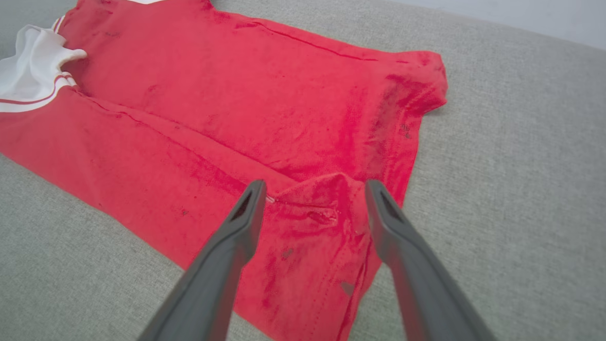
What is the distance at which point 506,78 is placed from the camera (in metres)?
0.21

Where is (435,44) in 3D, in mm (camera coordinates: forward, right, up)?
(235, 128, 122)

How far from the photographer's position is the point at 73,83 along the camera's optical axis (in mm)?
232

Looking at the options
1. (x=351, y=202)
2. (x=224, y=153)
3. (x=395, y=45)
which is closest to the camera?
(x=351, y=202)

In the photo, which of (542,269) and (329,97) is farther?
(329,97)

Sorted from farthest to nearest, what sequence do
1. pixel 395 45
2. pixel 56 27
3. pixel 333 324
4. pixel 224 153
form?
pixel 56 27 > pixel 395 45 > pixel 224 153 > pixel 333 324

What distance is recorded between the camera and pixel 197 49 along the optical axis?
247mm

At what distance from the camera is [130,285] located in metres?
0.16

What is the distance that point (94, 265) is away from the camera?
0.17m

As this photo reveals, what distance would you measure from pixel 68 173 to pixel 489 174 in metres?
0.32

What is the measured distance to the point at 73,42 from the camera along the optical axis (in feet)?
0.91

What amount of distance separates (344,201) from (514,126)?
0.484 ft

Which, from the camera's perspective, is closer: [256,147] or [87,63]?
[256,147]

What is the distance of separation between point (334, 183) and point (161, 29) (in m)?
0.26

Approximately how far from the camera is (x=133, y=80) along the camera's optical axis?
9.37 inches

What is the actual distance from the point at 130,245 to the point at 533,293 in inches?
9.96

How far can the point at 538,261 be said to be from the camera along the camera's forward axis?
0.459 ft

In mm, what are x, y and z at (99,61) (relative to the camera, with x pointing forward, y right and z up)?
(259, -212, 113)

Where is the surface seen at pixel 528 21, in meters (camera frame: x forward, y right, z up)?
(0.361, 0.349, 0.231)

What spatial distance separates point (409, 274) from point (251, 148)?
14.6 centimetres

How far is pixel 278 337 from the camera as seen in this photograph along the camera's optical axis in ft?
0.43

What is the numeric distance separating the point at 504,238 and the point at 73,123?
33.9cm
